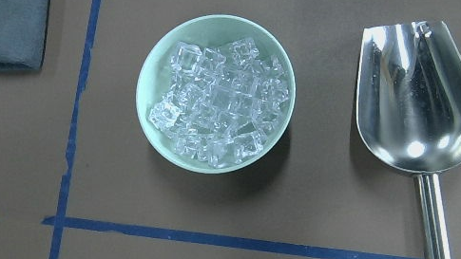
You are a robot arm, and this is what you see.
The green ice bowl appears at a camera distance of 0.38 meters.
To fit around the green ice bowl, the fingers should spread 0.13 meters.
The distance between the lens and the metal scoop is 0.37 meters.
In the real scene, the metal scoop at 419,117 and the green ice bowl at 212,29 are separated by 0.19 meters, point to point.
